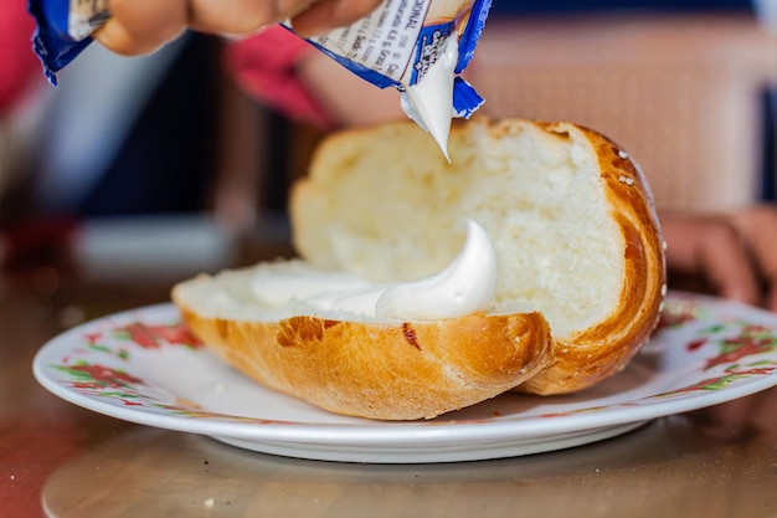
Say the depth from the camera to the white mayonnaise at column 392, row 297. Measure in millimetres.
around 365 millimetres

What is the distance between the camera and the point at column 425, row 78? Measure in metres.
around 0.350 metres

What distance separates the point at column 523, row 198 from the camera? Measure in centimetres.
around 42.1 centimetres

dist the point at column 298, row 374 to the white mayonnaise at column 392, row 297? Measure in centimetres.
around 3.5 centimetres

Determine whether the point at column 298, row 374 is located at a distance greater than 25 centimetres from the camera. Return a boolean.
true

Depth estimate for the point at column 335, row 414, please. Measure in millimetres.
around 380 millimetres

